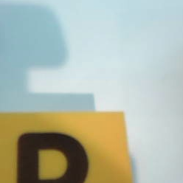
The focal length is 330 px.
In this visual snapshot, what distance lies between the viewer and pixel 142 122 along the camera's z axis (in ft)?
0.526

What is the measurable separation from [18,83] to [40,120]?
0.056 metres

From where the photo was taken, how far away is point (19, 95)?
6.10 inches

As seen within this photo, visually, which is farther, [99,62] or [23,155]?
[99,62]

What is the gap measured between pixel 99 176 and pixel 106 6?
0.089m

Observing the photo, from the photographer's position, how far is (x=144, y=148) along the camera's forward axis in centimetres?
16.0

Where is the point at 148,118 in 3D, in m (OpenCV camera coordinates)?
(0.027, 0.013, 0.161)

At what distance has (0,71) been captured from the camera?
6.08 inches

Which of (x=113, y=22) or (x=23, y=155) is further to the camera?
(x=113, y=22)

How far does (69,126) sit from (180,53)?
0.271ft

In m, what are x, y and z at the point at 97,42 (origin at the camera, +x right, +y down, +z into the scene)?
(0.003, -0.023, 0.159)

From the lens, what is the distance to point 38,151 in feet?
0.324

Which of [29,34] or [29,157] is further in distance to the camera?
[29,34]

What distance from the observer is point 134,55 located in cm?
16.0

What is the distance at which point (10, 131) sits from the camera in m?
0.100

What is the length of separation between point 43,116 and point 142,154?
0.238ft

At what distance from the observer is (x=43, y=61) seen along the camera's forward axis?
15.6 centimetres

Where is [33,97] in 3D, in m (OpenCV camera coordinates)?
(-0.027, 0.003, 0.156)

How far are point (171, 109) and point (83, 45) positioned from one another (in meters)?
0.052

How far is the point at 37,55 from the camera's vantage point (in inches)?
6.15

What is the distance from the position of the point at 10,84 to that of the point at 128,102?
0.184 feet
